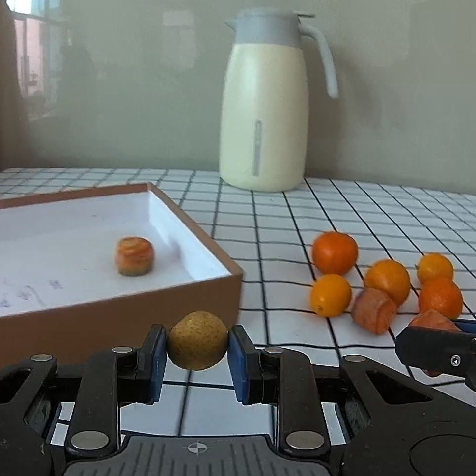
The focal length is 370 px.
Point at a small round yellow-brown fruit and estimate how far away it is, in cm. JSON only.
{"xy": [198, 339], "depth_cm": 13.6}
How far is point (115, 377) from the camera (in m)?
0.09
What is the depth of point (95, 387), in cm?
8.0
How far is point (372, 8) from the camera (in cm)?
49.8
